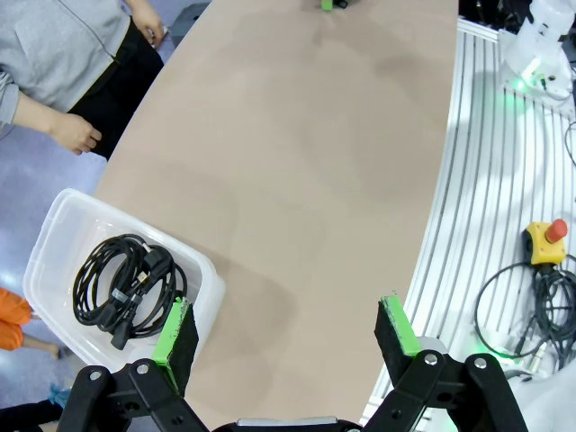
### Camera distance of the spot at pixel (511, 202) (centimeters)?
57.6 cm

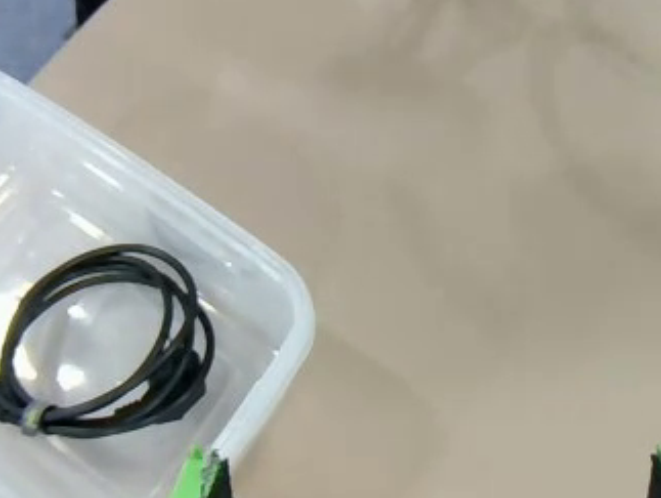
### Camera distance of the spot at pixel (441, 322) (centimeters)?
50.8 cm

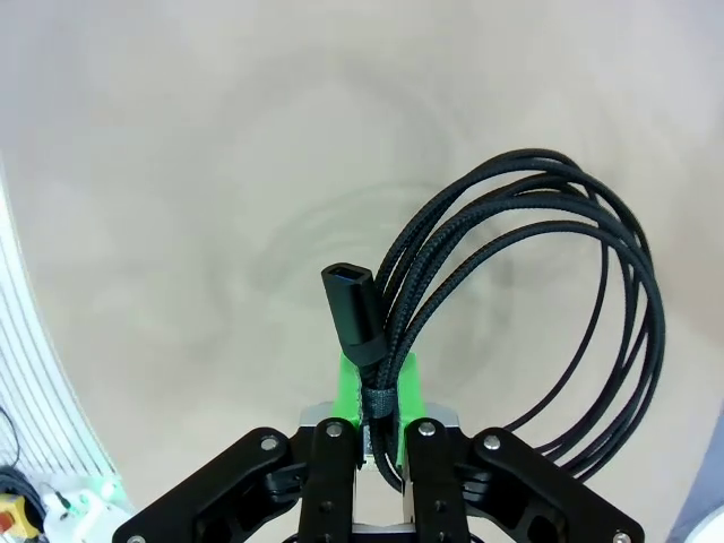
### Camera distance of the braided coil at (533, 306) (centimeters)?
25.4 cm

